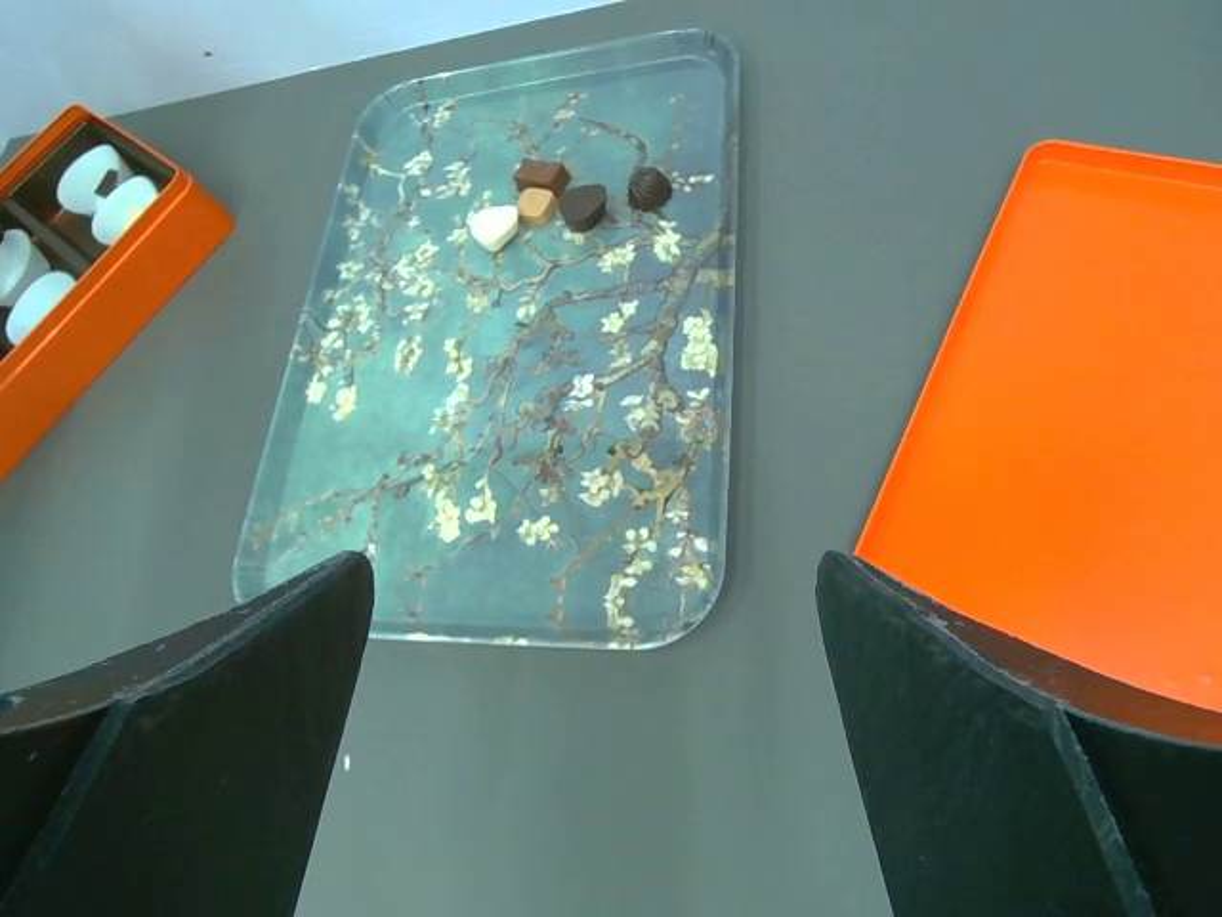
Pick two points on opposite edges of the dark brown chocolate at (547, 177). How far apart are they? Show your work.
Real size ≈ 4.0 cm
Edge pixels: (514, 174), (569, 180)
Apparent size = √((569 − 514)² + (180 − 174)²) = 55 px
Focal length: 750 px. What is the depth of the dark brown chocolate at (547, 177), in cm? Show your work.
Distance from the camera = focal length × real size ÷ apparent size = 750 × 4.0 ÷ 55 = 54.5 cm
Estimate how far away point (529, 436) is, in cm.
45.8
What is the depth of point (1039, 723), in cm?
7.4
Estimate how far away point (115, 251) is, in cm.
56.3
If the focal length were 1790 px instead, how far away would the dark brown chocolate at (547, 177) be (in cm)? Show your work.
Distance from the camera = focal length × real size ÷ apparent size = 1790 × 4.0 ÷ 55 = 130.2 cm
